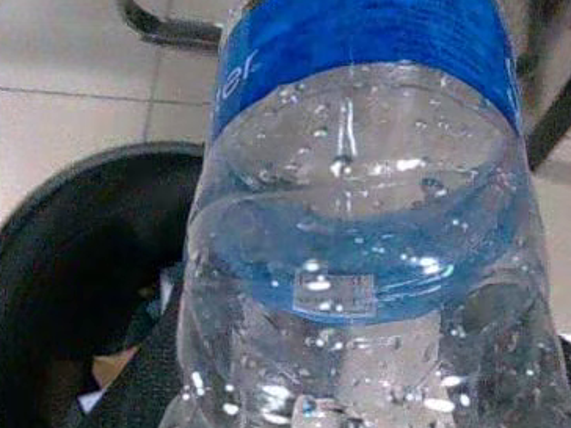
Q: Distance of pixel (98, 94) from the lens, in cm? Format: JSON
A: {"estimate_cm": 76.9}
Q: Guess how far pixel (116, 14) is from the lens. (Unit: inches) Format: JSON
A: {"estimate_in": 31.4}
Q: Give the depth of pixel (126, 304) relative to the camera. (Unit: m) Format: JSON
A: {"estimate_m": 0.640}
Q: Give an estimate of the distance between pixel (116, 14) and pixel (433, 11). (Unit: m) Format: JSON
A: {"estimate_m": 0.769}
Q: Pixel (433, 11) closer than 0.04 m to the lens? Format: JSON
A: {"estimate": false}
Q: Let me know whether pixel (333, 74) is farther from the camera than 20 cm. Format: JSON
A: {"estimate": false}
